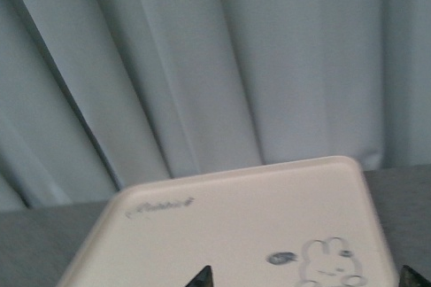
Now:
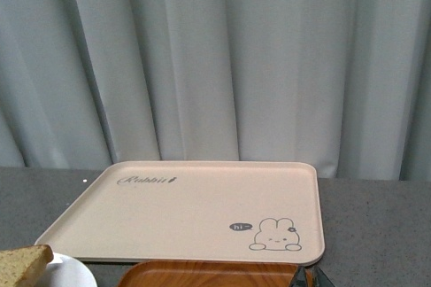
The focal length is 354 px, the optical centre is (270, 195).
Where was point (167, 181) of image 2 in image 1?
[183, 204]
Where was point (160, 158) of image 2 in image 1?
[170, 175]
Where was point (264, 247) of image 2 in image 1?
[316, 286]
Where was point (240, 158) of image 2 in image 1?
[263, 161]
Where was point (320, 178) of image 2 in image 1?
[365, 172]
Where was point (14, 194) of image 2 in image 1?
[15, 247]
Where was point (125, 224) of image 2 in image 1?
[142, 273]
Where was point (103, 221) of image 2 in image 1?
[116, 271]
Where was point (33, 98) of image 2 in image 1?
[12, 133]
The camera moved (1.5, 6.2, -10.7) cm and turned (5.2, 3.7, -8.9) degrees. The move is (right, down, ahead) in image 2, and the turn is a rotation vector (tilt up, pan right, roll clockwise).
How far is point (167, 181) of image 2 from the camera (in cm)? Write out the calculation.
Same point in image 1: (183, 204)
Lens distortion: small
With the camera's turn undone = (183, 204) rotated by (-5.2, -3.7, 8.9) degrees = (155, 221)
Parallax in y = 221 − 181 = 40 px
Pixels from centre = 221 − 195 = 26 px
Depth = (focal length × move down − pixels from centre × move ahead) / parallax = (354 × 6.2 − 26 × (-10.7)) / 40 = (2194.8 − (-278.2)) / 40 = 2473 / 40 = 61.8 cm
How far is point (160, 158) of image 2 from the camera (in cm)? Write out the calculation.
Same point in image 1: (170, 175)
Lens distortion: small
With the camera's turn undone = (170, 175) rotated by (-5.2, -3.7, 8.9) degrees = (147, 190)
Parallax in y = 190 − 158 = 32 px
Pixels from centre = 190 − 195 = -5 px
Depth = (focal length × move down − pixels from centre × move ahead) / parallax = (354 × 6.2 − (-5) × (-10.7)) / 32 = (2194.8 − 53.5) / 32 = 2141.3 / 32 = 66.9 cm
